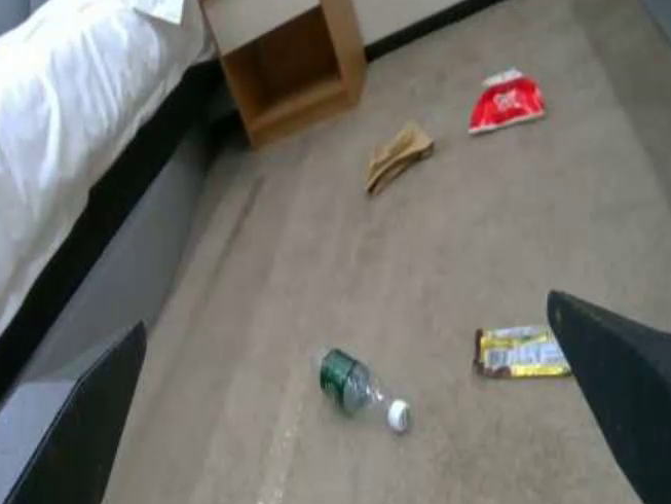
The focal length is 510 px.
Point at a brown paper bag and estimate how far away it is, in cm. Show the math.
Pixel: (398, 154)
Opposite edges: (366, 180), (426, 134)
Span in the image = sqrt((426 - 366)^2 + (180 - 134)^2) = 76 px
Actual span: about 17.0 cm
Depth = focal length * actual span / span in the image = 510 * 17.0 / 76 = 114.1 cm
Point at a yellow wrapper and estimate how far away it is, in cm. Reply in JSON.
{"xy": [523, 352], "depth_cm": 71.7}
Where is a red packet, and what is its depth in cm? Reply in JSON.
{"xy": [507, 101], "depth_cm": 115.2}
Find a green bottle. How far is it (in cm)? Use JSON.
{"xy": [349, 381], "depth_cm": 75.9}
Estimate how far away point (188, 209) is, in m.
1.573
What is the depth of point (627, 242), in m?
0.774
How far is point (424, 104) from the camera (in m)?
1.433
